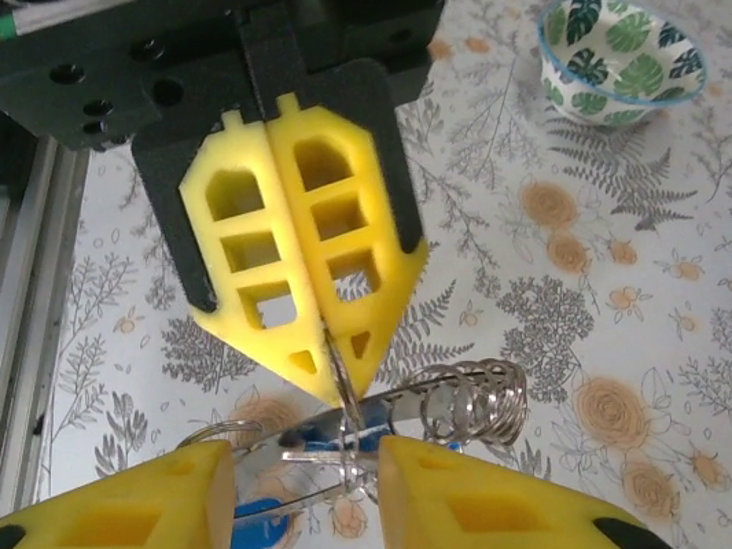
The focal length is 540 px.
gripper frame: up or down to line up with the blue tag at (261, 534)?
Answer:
Shift down.
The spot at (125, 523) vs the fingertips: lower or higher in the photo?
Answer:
The spot at (125, 523) is lower in the photo.
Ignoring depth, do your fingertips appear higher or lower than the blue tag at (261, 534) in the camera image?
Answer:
The fingertips are higher in the camera image.
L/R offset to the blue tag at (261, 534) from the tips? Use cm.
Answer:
About 1.9 centimetres to the left.
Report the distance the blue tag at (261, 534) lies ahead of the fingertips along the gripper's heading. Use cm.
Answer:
10.4 centimetres more.
